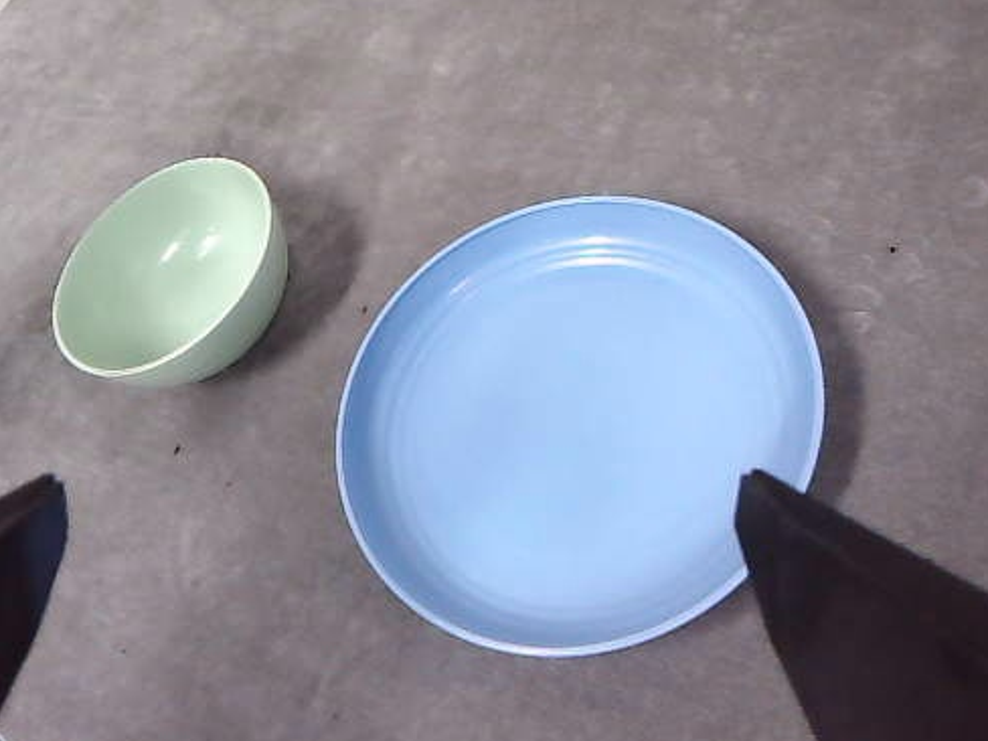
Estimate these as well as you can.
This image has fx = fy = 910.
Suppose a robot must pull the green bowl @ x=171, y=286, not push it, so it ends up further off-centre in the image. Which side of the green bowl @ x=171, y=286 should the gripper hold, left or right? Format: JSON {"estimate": "left"}
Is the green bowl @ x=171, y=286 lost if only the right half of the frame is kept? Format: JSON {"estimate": "yes"}
